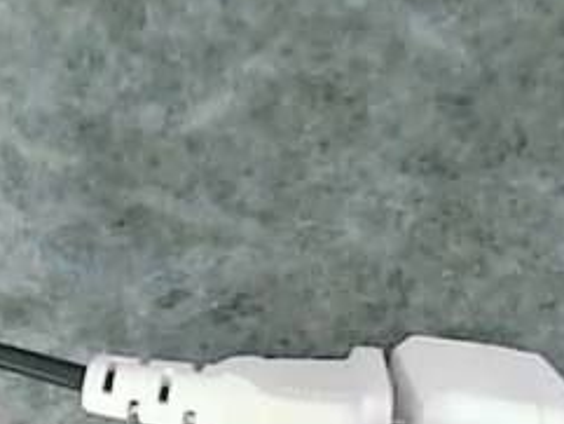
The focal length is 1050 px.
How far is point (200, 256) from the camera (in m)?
0.141
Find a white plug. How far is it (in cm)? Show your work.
Position in the image: (258, 408)
Edge pixels: (134, 422), (387, 422)
Span in the image = 387 - 134 = 253 px
Actual span ≈ 3.3 cm
Distance from the camera = focal length * actual span / span in the image = 1050 * 3.3 / 253 = 13.7 cm
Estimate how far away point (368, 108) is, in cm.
13.5
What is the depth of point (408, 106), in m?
0.134
